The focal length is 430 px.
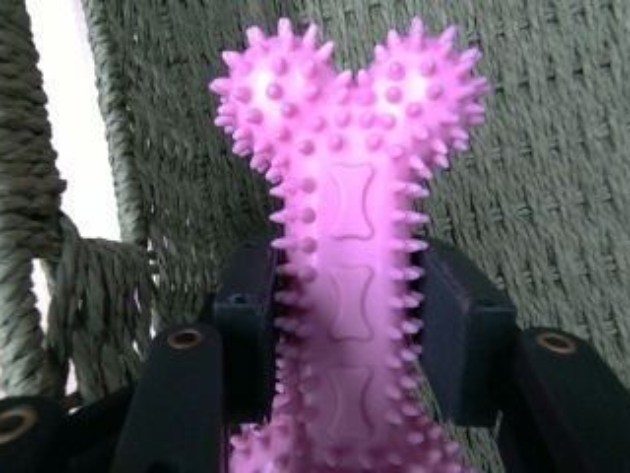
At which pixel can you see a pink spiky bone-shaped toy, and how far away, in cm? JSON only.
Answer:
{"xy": [349, 198], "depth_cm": 7.3}

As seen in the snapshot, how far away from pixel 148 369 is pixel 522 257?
15.4 centimetres

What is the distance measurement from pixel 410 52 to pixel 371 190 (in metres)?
0.02

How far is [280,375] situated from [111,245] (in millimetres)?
49

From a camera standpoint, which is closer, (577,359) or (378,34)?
(577,359)

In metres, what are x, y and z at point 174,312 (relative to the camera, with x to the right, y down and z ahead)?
(-0.038, 0.020, 0.114)

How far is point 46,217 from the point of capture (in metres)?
0.08

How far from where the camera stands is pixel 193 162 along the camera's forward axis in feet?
0.57

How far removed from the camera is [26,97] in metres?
0.07

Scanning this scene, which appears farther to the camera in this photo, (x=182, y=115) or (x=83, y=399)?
(x=182, y=115)

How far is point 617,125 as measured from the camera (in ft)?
0.55

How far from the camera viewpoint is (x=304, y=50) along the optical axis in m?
0.07

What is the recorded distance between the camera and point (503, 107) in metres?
0.17

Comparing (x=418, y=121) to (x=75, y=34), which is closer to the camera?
(x=418, y=121)

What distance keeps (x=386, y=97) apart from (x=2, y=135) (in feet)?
0.21

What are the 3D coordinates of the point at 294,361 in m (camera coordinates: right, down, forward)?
(-0.004, 0.023, 0.078)

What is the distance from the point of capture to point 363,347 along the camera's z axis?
0.07 m

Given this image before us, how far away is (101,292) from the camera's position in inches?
3.41
